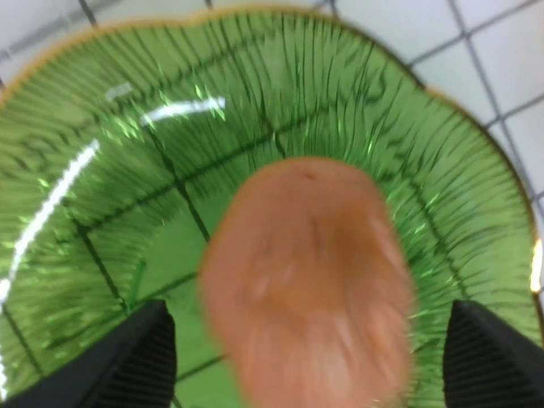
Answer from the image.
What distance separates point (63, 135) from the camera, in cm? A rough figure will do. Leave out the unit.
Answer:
21
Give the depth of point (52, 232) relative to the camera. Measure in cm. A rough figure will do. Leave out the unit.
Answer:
23
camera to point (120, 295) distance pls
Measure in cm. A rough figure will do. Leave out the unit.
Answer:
23
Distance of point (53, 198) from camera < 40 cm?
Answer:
Yes.
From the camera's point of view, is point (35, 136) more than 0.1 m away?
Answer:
Yes.
